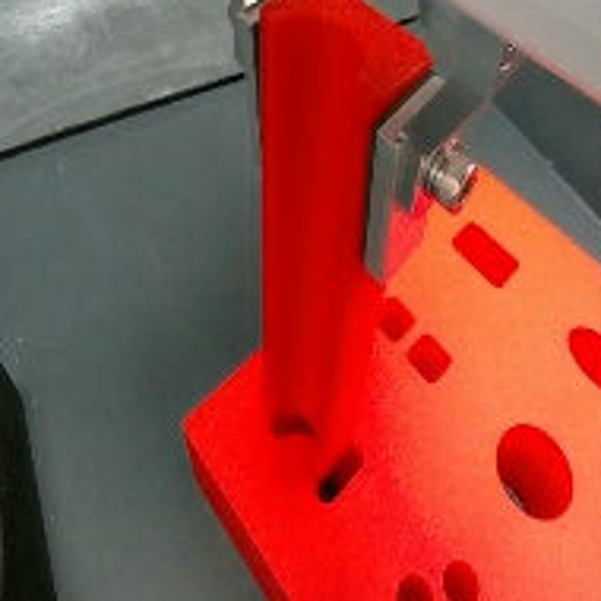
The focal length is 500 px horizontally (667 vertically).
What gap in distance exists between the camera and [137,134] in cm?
40.2

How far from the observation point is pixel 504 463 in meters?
0.260

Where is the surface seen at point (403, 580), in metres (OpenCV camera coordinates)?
(0.043, 0.087, 0.205)

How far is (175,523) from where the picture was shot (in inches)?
10.27

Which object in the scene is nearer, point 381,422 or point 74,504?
point 381,422

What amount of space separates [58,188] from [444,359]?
0.962 feet

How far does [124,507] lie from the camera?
10.39 inches

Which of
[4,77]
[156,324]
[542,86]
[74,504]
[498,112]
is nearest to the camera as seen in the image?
[74,504]

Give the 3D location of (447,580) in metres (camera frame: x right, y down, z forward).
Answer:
(0.064, 0.092, 0.215)

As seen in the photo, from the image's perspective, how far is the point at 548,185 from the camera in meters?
0.394

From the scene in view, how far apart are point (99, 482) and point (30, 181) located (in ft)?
0.651

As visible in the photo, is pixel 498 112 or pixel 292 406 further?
pixel 498 112

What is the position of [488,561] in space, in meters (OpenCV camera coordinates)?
(0.080, 0.083, 0.208)

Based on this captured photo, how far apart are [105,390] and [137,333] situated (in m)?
0.033

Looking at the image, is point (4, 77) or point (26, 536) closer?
point (26, 536)

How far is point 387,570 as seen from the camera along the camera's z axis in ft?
0.674

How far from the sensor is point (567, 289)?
28.0 centimetres

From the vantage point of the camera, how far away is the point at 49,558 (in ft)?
0.819

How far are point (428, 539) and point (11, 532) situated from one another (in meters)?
0.176

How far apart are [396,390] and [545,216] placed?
212mm

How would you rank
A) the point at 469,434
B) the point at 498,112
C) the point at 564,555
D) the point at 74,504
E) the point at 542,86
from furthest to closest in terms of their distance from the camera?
the point at 498,112, the point at 542,86, the point at 74,504, the point at 469,434, the point at 564,555

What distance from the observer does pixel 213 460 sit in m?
0.225

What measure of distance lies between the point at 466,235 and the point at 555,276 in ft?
0.176
